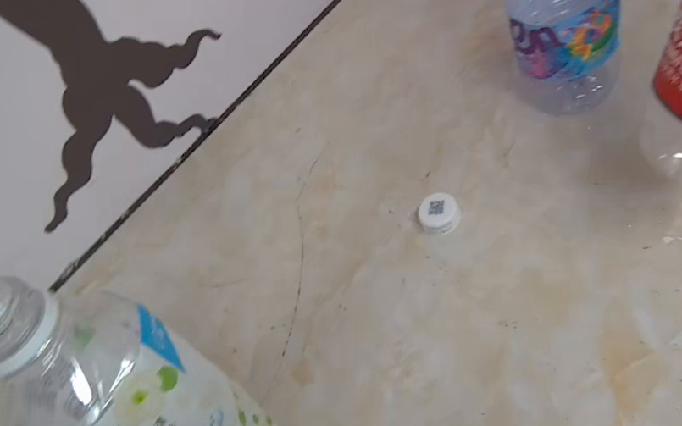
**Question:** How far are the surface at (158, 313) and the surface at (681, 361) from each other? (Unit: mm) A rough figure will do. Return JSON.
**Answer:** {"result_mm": 379}

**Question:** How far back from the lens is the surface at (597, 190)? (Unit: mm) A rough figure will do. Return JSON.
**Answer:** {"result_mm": 379}

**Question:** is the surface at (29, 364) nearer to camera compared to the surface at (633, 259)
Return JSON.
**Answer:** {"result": true}

